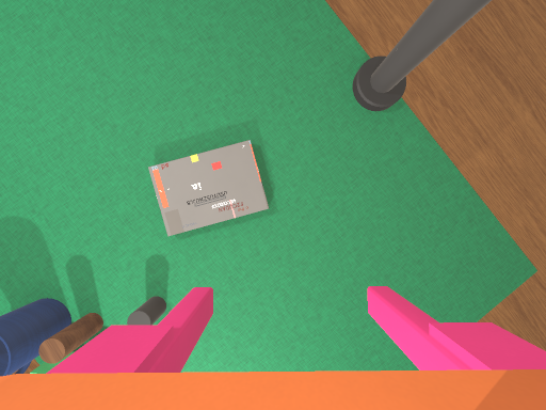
Query: Determine if the end effector, advanced 0.1 metres along its pointing direction, would still be short of the cylinder at x=69, y=337. (Y/N)
Result: Y.
Query: Tool tip moves 0.52 metres along its heading. Still short of the box at x=208, y=188 afterwards? (Y/N)
Result: N.
Query: Move the jaws to point at the cylinder at x=147, y=312: how far each way?
Result: Left 0.212 metres / down 0.114 metres.
Query: What is the remaining forward travel for the fingers to reach the cylinder at x=147, y=312?
Result: Roughly 0.209 metres.
Query: What left-right and up-down translation of the end effector aligns it with the box at x=208, y=188, leaving depth alone?
Result: Left 0.122 metres / up 0.087 metres.
